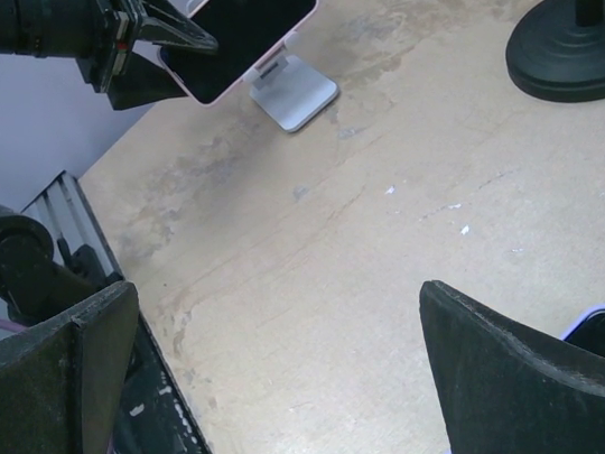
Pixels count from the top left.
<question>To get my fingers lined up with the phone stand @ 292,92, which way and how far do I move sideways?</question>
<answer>1.1 cm right</answer>
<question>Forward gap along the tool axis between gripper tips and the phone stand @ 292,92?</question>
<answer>about 34.8 cm</answer>
